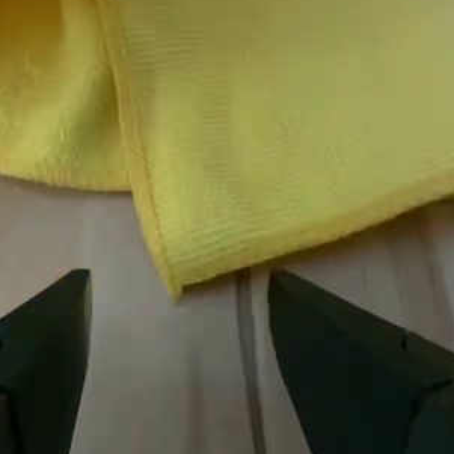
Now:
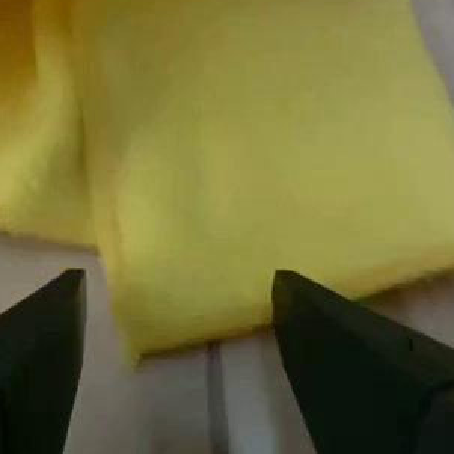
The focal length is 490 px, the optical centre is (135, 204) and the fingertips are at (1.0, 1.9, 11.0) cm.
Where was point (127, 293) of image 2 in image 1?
[163, 232]
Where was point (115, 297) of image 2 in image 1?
[151, 237]
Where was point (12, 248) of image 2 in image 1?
[55, 198]
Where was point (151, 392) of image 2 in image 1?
[191, 324]
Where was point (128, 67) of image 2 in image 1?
[155, 19]
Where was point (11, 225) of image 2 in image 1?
[51, 178]
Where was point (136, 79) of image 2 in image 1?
[163, 31]
